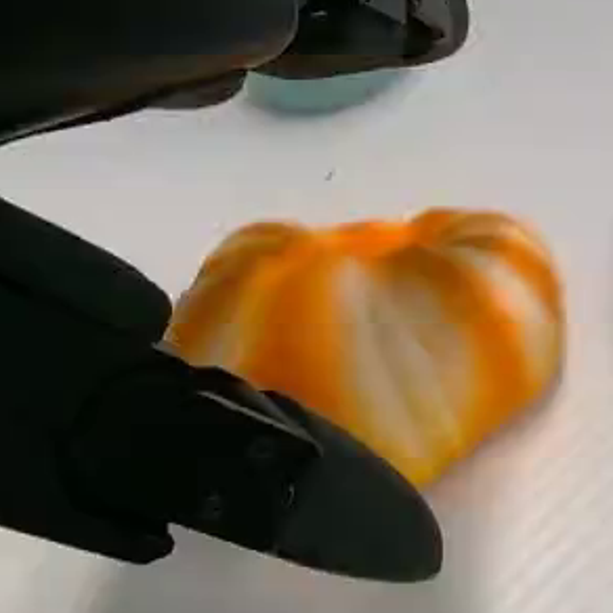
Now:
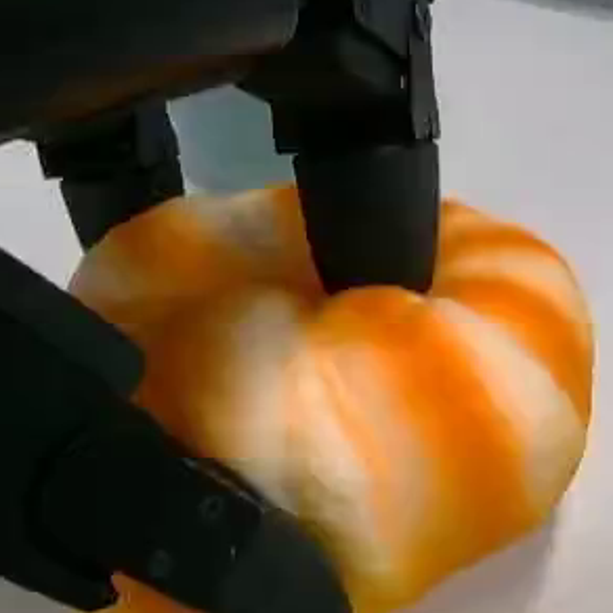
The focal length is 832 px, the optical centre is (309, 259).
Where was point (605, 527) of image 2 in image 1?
out of view
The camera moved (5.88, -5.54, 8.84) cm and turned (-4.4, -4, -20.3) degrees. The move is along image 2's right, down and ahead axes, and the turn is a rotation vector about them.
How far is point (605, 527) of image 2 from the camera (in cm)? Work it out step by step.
Match in image 1: out of view, so can't triangulate
Depth by eye ≈ 16.8 cm
